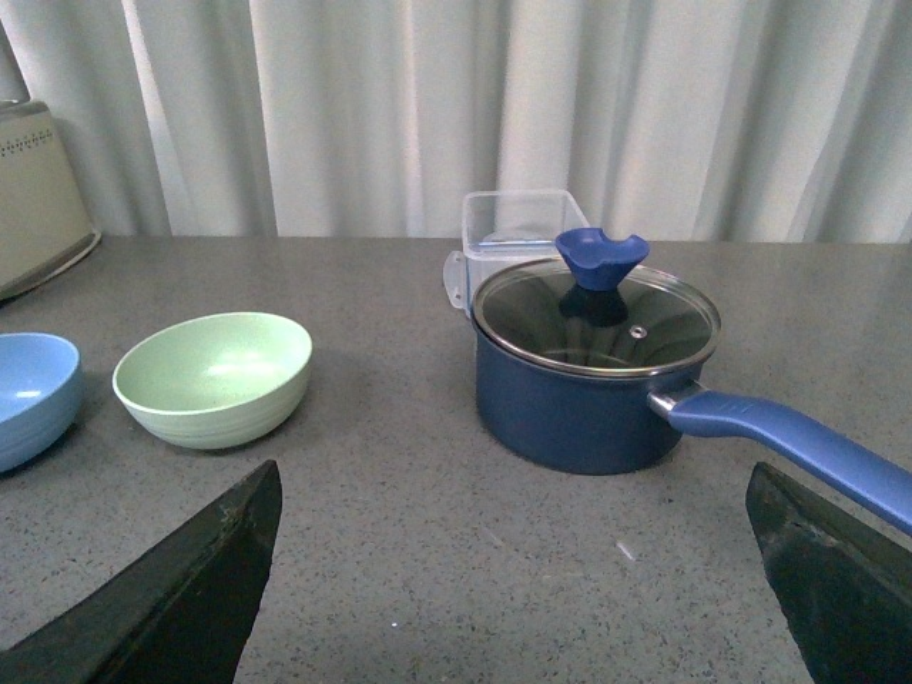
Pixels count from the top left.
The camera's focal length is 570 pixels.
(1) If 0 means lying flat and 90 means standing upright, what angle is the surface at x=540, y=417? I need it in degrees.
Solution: ~86°
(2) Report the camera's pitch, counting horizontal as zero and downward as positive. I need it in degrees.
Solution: ~30°
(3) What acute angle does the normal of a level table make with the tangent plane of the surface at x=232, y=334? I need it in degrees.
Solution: ~21°
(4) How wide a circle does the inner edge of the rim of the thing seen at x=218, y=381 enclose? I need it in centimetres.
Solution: ~13 centimeters
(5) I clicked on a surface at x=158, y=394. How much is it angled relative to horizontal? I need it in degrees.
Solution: ~62°
